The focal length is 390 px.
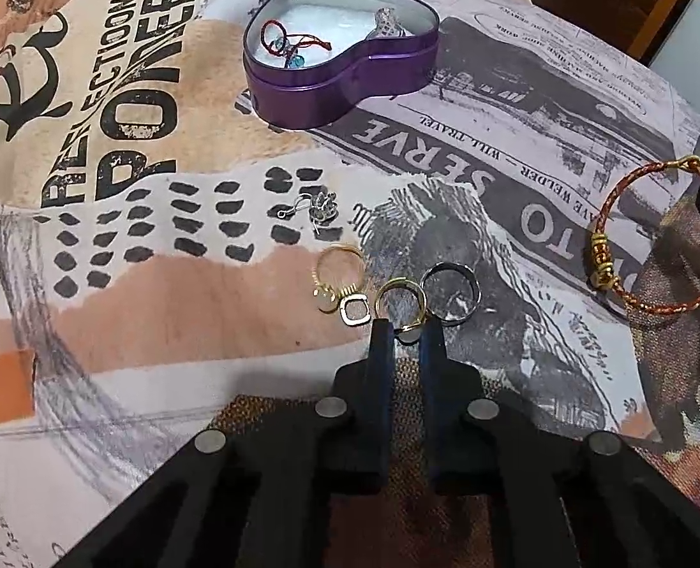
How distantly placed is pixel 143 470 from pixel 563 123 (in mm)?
224

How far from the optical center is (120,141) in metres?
0.155

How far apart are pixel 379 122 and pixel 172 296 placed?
0.386 feet

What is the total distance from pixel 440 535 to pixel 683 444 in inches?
3.72

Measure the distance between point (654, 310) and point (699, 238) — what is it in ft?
0.198

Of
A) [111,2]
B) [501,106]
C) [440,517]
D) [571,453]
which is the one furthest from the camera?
[111,2]

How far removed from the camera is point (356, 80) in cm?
16.5

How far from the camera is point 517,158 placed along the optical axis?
15.5 centimetres

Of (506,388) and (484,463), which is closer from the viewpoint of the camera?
(484,463)

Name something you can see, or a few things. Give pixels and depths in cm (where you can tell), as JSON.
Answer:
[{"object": "purple heart-shaped tin box", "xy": [339, 53]}, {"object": "red-and-gold braided cord bracelet", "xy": [658, 238]}, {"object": "dark metal band ring", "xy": [451, 294]}, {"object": "newspaper-print bedspread", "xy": [537, 155], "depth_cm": 15.6}, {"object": "small silver earring", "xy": [315, 210], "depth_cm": 14.9}]

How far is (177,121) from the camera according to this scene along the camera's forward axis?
171 mm

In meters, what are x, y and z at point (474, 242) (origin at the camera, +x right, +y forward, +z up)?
(0.046, 0.140, 0.015)

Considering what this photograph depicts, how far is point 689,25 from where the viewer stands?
23.34 inches

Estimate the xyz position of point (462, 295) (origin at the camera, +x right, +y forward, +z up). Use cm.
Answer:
(3.9, 13.2, -0.4)

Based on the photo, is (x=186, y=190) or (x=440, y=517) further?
(x=186, y=190)

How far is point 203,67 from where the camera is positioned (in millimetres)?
177

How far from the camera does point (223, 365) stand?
10.8 centimetres

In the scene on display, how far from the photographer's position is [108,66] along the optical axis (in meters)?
0.182
